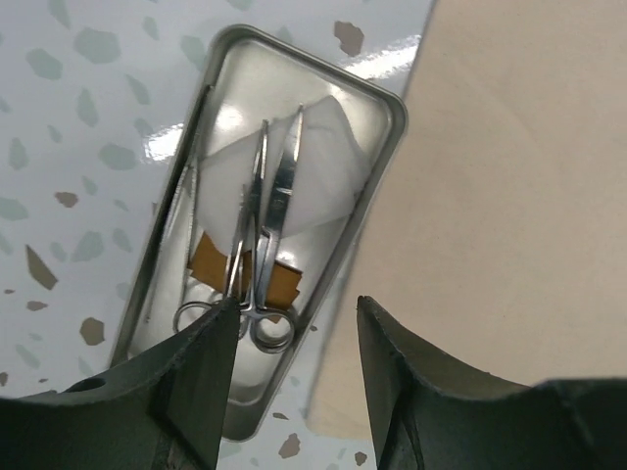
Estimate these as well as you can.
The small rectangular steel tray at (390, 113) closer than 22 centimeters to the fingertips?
yes

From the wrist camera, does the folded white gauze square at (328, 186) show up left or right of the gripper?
right

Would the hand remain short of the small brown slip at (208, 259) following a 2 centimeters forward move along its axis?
yes

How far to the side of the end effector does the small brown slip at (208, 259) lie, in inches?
2.1 inches left

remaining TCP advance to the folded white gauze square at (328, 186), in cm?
6.9 centimeters

